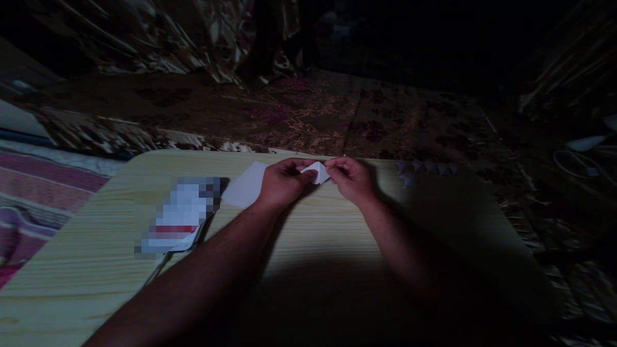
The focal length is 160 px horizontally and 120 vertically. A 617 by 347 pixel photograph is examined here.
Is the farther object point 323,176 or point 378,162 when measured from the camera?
point 378,162

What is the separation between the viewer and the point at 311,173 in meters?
0.30

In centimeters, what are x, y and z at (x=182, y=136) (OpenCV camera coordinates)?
(-48.0, -18.9, 72.9)

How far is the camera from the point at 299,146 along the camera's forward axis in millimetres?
665

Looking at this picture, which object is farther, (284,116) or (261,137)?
(284,116)

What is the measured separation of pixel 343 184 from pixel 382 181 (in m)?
0.14

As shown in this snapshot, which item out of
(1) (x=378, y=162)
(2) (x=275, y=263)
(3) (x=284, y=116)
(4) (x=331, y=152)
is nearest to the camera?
(2) (x=275, y=263)

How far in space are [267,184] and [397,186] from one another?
26.7cm

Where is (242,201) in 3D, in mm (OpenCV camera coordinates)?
(-122, 70, 333)

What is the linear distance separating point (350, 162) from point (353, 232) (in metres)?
0.17

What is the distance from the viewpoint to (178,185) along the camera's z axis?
1.024 feet

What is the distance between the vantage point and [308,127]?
74.5 centimetres

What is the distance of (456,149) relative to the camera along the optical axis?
0.66 m

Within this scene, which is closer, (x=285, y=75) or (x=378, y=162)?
(x=378, y=162)

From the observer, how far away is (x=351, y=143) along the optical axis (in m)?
0.68

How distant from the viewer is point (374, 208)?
0.25 metres

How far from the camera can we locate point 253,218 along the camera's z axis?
9.83 inches

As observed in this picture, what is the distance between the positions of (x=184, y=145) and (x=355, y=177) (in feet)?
2.73

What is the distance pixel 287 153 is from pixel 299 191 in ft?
1.36

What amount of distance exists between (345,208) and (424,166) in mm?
250

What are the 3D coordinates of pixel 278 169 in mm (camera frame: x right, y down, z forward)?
(-47, -9, 282)

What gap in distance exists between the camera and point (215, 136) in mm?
702

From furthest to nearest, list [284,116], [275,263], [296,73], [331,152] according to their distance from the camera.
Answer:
[296,73], [284,116], [331,152], [275,263]
